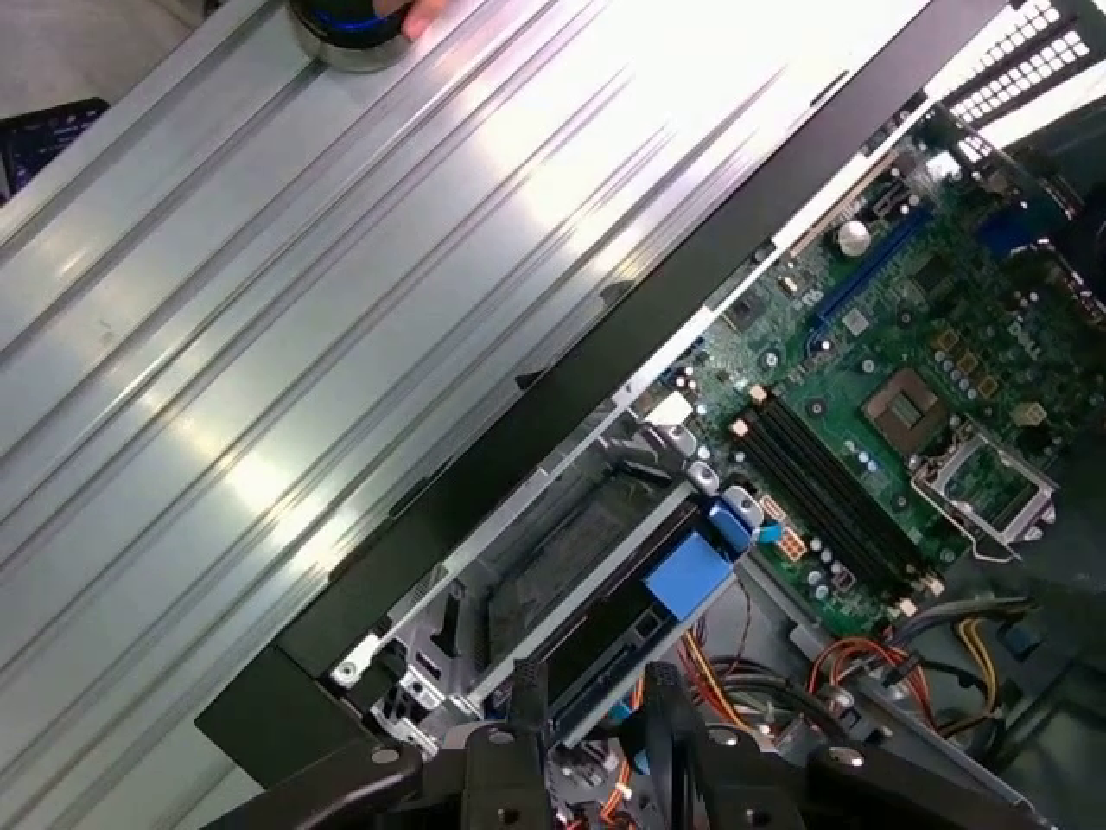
### Measure the width of the processor chip at (908, 414) from the image. Tell me briefly.
To fit around the processor chip at (908, 414), the fingers should spread 3.9 cm.

### Can you tell how far the processor chip at (908, 414) is from the camera? Tell me briefly.
In camera coordinates, the processor chip at (908, 414) has a depth of 39.2 cm.

